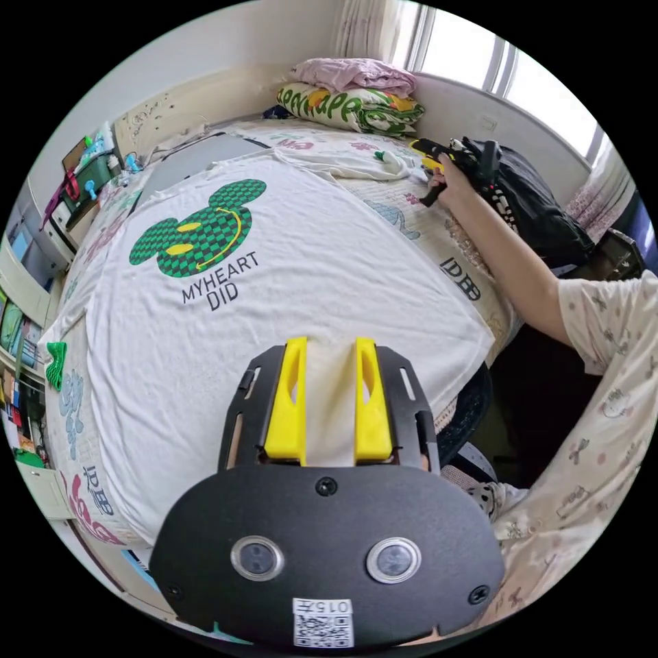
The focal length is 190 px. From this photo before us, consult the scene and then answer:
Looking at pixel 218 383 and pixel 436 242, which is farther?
pixel 436 242

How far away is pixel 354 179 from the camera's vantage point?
469mm

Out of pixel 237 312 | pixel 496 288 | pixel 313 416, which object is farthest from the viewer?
pixel 496 288

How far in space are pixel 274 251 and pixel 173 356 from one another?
0.238 meters

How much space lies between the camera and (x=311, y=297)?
0.279 meters

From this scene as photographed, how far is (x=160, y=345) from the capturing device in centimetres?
23.4

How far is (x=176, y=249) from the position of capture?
0.303 metres

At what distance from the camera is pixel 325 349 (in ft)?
0.823

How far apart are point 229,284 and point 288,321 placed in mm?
125

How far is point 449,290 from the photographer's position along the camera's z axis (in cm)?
31.3

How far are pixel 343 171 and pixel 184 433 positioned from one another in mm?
740

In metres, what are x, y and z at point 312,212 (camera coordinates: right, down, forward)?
(-0.039, -0.258, 0.357)

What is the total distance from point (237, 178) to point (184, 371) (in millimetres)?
545

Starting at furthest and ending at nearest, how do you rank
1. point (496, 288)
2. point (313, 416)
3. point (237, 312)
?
point (496, 288)
point (237, 312)
point (313, 416)

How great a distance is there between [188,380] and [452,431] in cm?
39.9

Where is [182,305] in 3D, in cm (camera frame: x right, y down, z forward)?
(-24.5, -5.0, 26.1)

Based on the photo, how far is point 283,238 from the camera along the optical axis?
0.322 m

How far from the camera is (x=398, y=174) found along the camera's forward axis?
0.495 meters

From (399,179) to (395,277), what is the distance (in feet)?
1.662

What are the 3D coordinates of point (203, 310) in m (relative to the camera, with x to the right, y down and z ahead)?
(-0.198, -0.040, 0.261)

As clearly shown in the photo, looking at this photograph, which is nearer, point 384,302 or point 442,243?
point 384,302

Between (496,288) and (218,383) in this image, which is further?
(496,288)

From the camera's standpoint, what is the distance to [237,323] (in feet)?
0.845
